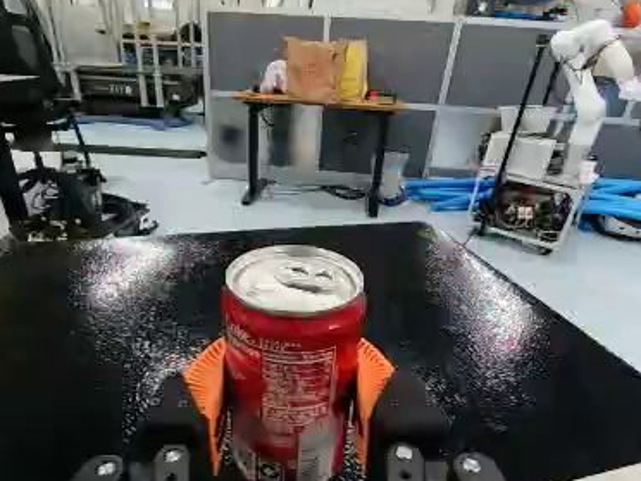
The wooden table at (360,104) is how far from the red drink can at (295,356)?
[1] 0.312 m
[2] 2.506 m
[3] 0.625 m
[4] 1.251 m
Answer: 2
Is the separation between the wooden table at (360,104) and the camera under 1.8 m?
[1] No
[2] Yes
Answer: 1
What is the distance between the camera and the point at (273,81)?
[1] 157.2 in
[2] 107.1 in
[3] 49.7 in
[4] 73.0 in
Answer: 2
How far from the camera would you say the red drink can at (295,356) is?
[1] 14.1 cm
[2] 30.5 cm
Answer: 1
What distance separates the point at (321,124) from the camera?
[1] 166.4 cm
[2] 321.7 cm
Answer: 2
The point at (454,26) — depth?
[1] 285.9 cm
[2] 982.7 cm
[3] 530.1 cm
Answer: 1
